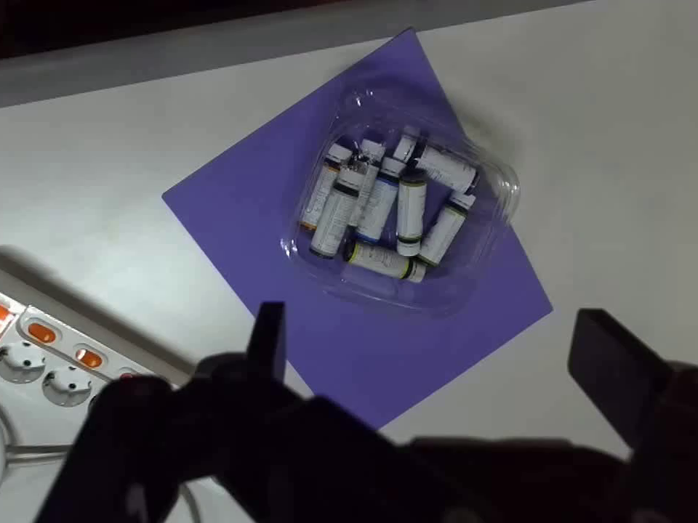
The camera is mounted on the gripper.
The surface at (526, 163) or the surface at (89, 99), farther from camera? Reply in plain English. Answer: Ranking the surface at (526, 163) and the surface at (89, 99) by depth, the farther comes out as the surface at (526, 163).
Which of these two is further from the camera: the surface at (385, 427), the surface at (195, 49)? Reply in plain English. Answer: Comparing how far the surface at (385, 427) and the surface at (195, 49) are from the camera, the farther is the surface at (385, 427).
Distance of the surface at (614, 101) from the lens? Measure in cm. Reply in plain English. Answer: From the lens, the surface at (614, 101) is about 49.5 centimeters away.
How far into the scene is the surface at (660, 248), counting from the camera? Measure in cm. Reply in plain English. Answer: Looking through the camera, the surface at (660, 248) is about 56.4 centimeters away.
